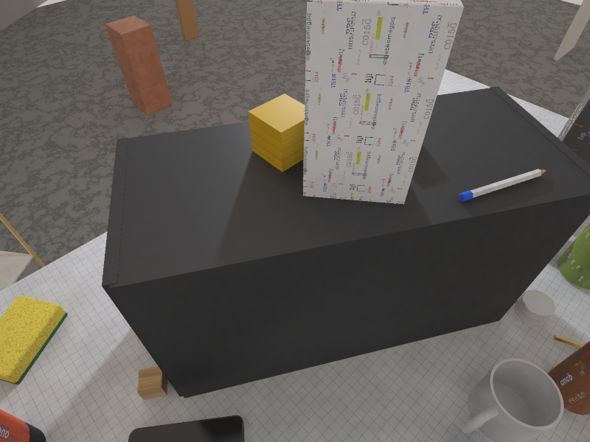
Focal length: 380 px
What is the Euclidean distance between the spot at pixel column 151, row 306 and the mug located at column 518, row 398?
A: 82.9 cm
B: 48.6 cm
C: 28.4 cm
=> B
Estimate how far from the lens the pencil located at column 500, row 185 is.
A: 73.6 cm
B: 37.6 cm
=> B
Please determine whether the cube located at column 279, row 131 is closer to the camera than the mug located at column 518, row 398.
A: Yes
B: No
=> A
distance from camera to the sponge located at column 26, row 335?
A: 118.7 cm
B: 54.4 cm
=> B
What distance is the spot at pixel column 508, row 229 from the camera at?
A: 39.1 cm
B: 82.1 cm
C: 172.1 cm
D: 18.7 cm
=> A
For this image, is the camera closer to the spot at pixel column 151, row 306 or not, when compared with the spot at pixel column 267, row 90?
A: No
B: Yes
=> B
